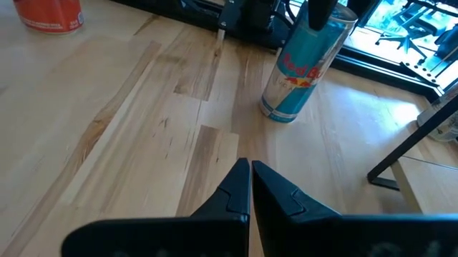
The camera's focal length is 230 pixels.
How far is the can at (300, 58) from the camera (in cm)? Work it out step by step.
Actual span ≈ 4.8 cm
Edges: (282, 49), (325, 70)
Span in the image = √((325 - 282)² + (70 - 49)²) = 48 px
Depth = focal length · actual span / span in the image = 230 · 4.8 / 48 = 23.0 cm
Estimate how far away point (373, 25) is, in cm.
306.3
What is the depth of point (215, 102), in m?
0.29
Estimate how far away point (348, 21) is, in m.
0.20
